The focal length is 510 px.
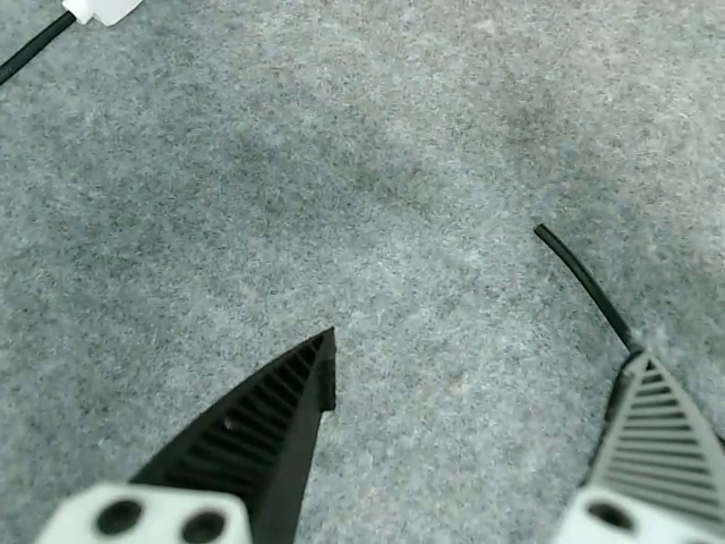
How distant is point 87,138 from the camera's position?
0.716 feet

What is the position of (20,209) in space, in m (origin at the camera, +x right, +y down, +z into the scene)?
(-0.139, -0.026, 0.210)

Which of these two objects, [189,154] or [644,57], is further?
[644,57]

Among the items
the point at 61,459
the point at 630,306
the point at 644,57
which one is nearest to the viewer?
the point at 61,459

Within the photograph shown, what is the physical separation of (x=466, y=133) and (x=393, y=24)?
0.063m

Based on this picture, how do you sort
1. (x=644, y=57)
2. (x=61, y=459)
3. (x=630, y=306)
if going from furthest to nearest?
1. (x=644, y=57)
2. (x=630, y=306)
3. (x=61, y=459)

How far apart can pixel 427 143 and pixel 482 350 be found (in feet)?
0.308

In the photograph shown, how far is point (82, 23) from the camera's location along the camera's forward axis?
0.230m

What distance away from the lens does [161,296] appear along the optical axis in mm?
206

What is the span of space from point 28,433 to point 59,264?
65 mm

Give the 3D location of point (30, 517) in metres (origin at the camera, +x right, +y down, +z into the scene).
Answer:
(-0.121, 0.089, 0.186)

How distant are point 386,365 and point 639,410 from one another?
12.2 cm

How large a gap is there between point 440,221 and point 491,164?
0.118 feet

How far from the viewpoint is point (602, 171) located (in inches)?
9.12

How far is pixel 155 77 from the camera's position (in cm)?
22.6

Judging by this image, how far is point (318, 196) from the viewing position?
0.220 metres

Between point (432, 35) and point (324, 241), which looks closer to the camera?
point (324, 241)

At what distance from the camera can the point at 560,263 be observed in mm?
221

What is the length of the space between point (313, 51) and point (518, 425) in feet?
0.607

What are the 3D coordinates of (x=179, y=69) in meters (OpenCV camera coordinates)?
(-0.081, -0.090, 0.228)

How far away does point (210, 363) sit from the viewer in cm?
20.2

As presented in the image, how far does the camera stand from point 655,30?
25.0cm

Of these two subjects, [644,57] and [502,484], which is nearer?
[502,484]
